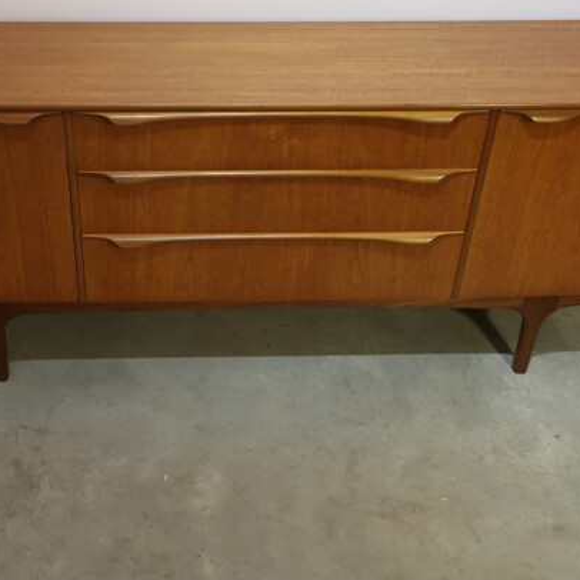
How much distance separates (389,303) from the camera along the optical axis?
7.60 ft

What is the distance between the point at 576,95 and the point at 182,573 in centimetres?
135

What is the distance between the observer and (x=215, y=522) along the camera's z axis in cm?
207

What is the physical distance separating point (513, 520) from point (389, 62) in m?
1.09

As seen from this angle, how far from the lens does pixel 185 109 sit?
6.22ft

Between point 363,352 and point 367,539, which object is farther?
point 363,352

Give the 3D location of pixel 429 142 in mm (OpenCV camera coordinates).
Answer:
(308, -330, 2016)

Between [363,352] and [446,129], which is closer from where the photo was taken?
[446,129]

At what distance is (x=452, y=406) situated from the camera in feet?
7.92

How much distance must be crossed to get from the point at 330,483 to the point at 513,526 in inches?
16.4

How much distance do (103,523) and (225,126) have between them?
93 cm

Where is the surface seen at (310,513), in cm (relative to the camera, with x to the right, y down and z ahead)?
(4, 51, 212)

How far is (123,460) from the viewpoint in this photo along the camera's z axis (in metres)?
2.18

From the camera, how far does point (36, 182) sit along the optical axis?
1.97m

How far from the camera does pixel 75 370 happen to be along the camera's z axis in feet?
7.88

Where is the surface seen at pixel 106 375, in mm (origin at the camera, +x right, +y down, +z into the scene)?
(-492, 228, 2396)

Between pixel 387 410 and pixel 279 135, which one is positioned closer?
pixel 279 135

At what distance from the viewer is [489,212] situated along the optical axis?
7.05 ft

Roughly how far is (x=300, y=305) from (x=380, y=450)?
0.40 metres

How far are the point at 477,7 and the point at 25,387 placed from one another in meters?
1.55

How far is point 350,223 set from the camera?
2.13 m
